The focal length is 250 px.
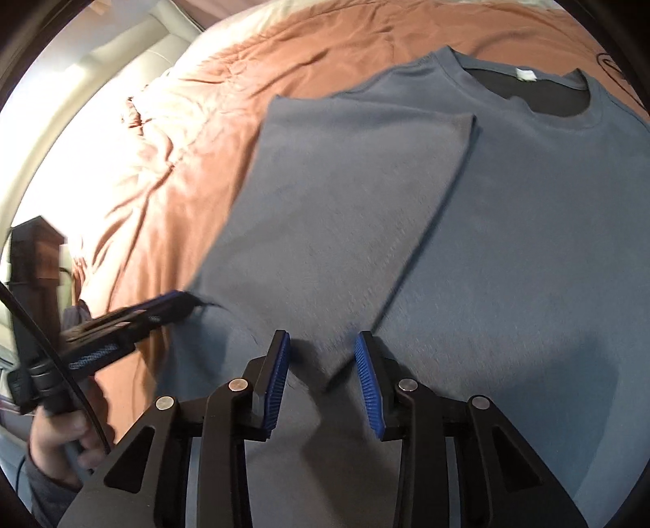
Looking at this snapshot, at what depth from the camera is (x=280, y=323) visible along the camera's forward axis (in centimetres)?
14.3

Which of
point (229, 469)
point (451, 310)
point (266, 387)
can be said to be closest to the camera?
point (229, 469)

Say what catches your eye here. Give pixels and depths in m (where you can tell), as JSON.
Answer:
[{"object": "blue-grey T-shirt", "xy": [528, 243], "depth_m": 0.099}, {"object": "white label", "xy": [526, 75]}]

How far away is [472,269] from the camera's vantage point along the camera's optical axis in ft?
0.355

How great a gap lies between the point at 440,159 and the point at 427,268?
0.234ft

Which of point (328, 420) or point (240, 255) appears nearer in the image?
point (328, 420)

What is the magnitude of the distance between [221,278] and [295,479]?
14.5cm

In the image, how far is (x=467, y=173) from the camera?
4.92 inches

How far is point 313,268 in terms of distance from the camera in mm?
146

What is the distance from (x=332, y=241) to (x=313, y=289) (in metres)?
0.029

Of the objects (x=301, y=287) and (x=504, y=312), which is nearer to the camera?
(x=504, y=312)

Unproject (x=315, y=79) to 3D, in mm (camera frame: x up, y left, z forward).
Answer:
(260, 9, 270)

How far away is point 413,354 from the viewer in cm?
10.8

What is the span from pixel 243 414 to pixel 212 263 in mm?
147

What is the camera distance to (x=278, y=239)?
16.5 cm

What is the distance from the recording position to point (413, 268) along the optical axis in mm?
121

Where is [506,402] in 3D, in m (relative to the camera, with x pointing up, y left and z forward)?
(-0.057, -0.082, 0.082)

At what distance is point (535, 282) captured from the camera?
0.301 feet
